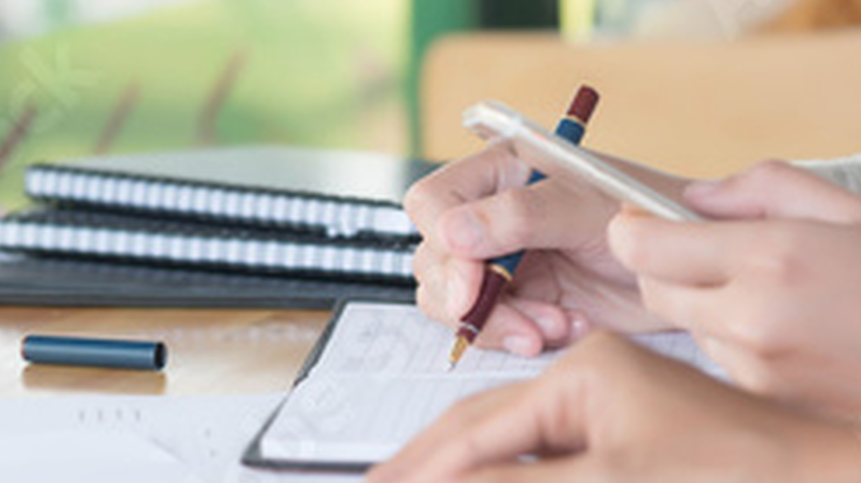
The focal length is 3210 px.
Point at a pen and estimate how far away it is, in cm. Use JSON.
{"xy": [512, 260], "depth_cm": 121.3}
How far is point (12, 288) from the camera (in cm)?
133.7
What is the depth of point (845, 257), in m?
1.054
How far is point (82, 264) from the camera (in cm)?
137.1
